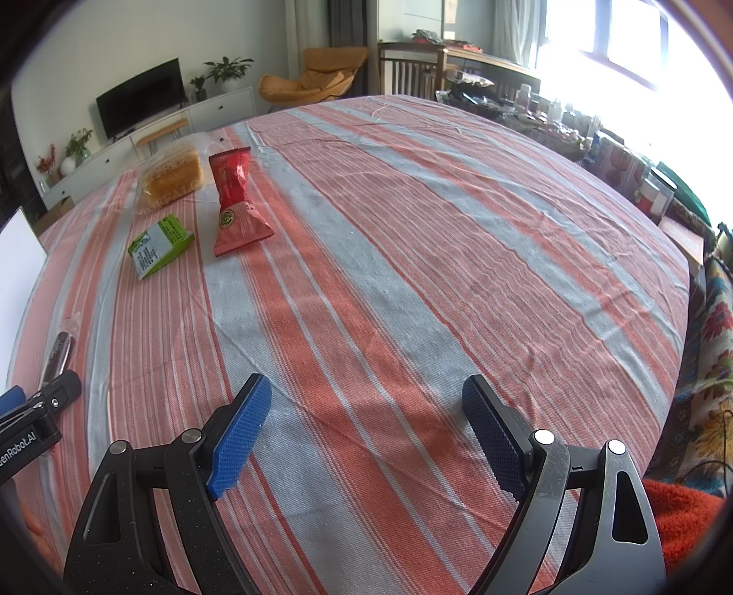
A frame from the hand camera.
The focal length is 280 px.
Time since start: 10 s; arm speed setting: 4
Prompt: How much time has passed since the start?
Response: 10 s

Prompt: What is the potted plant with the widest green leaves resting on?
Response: It is on the white cabinet along the wall.

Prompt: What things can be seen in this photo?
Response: A red packet, a green packet and a clear package of yellow-brown food on a striped cloth, with a television, plants and an orange chair behind.

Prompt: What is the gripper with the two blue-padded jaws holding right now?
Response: Nothing, its jaws are open and empty.

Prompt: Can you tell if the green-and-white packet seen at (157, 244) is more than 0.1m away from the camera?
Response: yes

